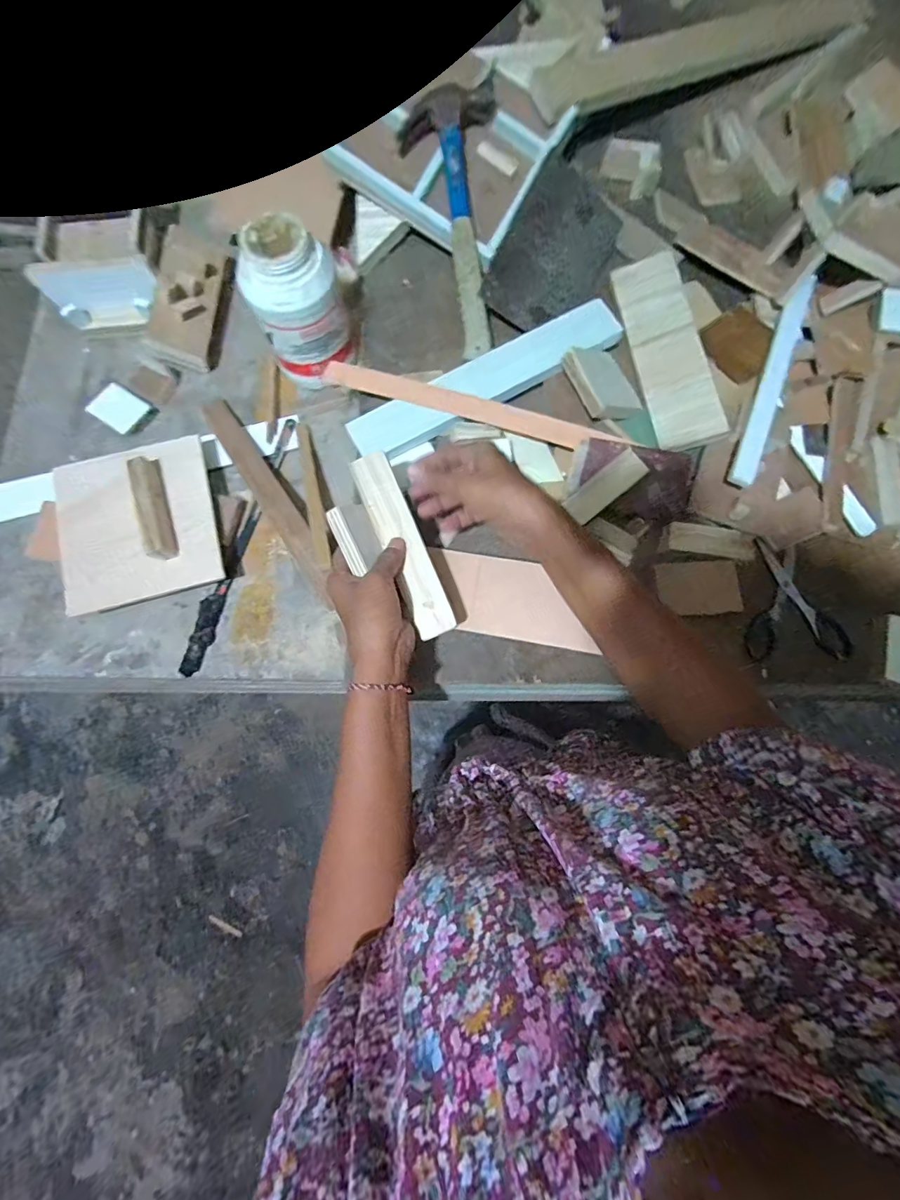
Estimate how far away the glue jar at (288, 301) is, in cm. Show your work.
Edge pixels: (238, 233), (324, 386)
True size across the view ≈ 18.7 cm
Size in pixels = sqrt((324 - 238)^2 + (386 - 233)^2) = 176 px
Focal length ≈ 460 px
Distance = focal length * true size / size in pixels = 460 * 18.7 / 176 = 48.9 cm
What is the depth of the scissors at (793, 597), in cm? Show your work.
Edge pixels: (760, 538), (760, 664)
True size across the view ≈ 12.2 cm
Size in pixels = 664 - 538 = 126 px
Distance = focal length * true size / size in pixels = 460 * 12.2 / 126 = 44.5 cm
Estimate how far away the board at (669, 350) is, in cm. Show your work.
Edge pixels: (640, 260), (697, 446)
True size across the view ≈ 21.3 cm
Size in pixels = sqrt((697 - 640)^2 + (446 - 260)^2) = 195 px
Distance = focal length * true size / size in pixels = 460 * 21.3 / 195 = 50.2 cm
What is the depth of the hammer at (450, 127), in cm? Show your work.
Edge pixels: (469, 87), (466, 360)
True size across the view ≈ 29.6 cm
Size in pixels = sqrt((469 - 466)^2 + (360 - 87)^2) = 273 px
Distance = focal length * true size / size in pixels = 460 * 29.6 / 273 = 49.9 cm
